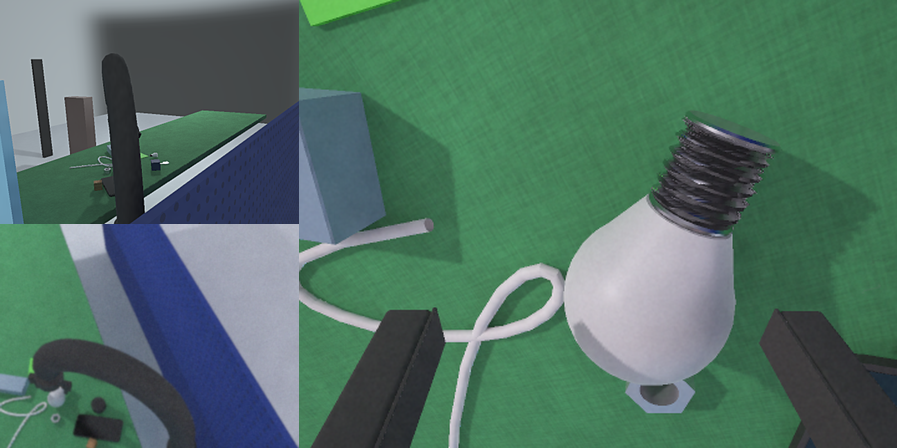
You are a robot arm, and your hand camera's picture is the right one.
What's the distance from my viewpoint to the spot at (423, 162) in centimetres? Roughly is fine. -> 14 cm
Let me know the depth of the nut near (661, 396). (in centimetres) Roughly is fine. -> 16 cm
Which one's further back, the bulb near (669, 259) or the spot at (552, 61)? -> The spot at (552, 61)
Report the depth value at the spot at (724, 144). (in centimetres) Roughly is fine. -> 9 cm
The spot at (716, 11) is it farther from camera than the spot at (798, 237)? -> No
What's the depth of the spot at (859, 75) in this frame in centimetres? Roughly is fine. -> 11 cm
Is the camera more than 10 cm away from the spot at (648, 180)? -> Yes
